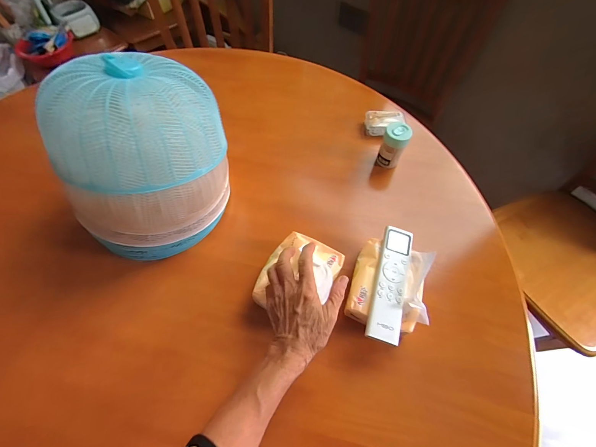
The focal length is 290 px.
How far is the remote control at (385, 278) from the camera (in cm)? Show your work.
Edge pixels: (398, 228), (381, 341)
Physical span parallel to the image plane ~ 16.5 cm
Span in pixels = sqrt((398 - 381)**2 + (341 - 228)**2) = 114 px
Distance from the camera = focal length * physical span / span in pixels = 290 * 16.5 / 114 = 42.0 cm
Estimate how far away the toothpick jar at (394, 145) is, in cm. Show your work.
Edge pixels: (403, 122), (382, 167)
Physical span parallel to the image plane ~ 9.8 cm
Span in pixels = sqrt((403 - 382)**2 + (167 - 122)**2) = 50 px
Distance from the camera = focal length * physical span / span in pixels = 290 * 9.8 / 50 = 56.8 cm
